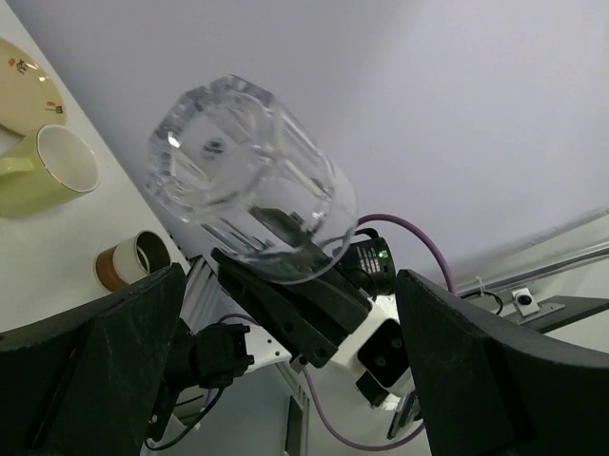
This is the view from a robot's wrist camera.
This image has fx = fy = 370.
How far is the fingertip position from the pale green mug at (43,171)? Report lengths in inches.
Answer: around 14.5 inches
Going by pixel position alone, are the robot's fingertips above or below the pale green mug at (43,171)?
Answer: below
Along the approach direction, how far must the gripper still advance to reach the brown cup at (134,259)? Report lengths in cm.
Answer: around 21.2 centimetres
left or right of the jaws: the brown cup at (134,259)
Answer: left
